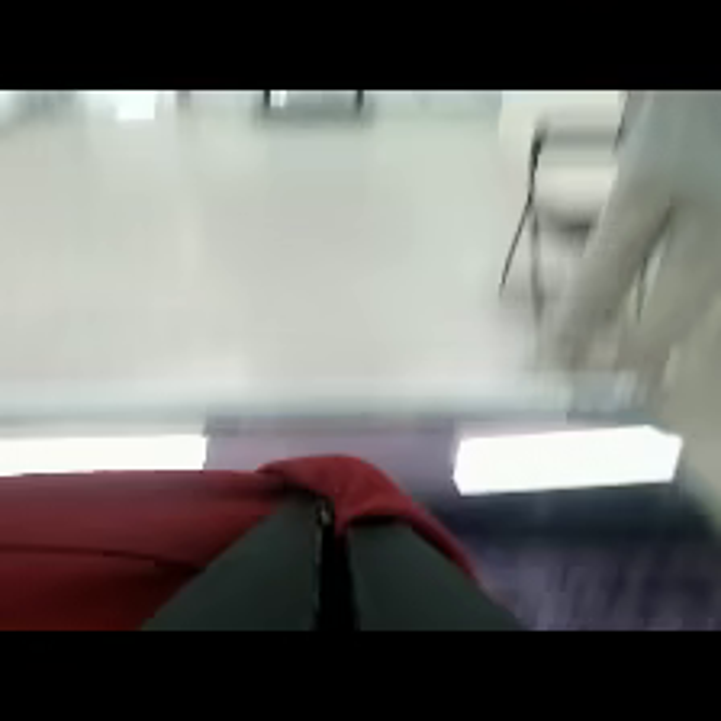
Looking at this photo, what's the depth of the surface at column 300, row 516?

14.4 centimeters

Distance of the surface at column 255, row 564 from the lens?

11.7 centimeters

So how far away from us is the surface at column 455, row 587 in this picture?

11.0 centimeters

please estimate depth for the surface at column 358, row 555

13.0 centimeters

